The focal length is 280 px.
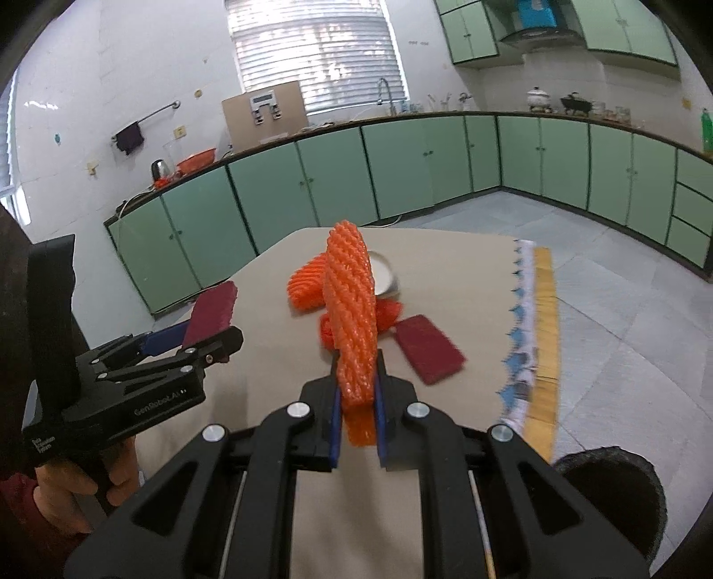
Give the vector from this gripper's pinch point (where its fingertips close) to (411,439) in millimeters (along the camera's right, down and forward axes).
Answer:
(14, 6, -59)

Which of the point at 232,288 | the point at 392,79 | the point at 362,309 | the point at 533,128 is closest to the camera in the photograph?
the point at 362,309

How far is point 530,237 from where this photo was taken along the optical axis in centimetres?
138.8

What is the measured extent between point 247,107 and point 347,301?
1841 millimetres

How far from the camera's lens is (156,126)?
1.317m

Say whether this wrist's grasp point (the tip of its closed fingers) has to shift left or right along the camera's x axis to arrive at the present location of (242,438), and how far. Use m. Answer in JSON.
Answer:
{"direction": "left", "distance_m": 0.037}

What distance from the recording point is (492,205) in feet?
6.267

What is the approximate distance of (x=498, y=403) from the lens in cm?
19.4

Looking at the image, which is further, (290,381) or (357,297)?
(290,381)

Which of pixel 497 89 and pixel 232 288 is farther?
pixel 497 89

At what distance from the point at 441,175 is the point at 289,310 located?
190.5cm

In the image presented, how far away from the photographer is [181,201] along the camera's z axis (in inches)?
50.51

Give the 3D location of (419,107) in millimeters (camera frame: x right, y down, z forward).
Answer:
(549, -1675, 2028)

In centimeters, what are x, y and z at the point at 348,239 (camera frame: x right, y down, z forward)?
(-0.6, -3.2, 16.6)

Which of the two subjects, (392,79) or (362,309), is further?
(392,79)

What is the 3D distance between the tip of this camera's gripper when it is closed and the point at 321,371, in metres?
0.155

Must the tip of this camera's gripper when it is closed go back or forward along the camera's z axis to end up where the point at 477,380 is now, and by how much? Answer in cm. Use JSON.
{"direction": "forward", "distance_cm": 9.0}

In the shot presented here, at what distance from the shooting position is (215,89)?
1389 millimetres

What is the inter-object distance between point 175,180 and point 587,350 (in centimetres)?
211.9

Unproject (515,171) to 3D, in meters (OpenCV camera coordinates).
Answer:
(1.378, -1.056, 1.941)

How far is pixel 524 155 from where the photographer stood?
69.79 inches

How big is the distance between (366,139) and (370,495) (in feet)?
5.896

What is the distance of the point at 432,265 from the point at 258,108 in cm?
168.2

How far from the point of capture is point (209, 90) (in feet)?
4.509

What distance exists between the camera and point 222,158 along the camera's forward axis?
1302 millimetres

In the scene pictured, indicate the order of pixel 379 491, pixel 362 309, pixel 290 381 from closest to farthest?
pixel 362 309
pixel 379 491
pixel 290 381

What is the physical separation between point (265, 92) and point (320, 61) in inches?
26.46
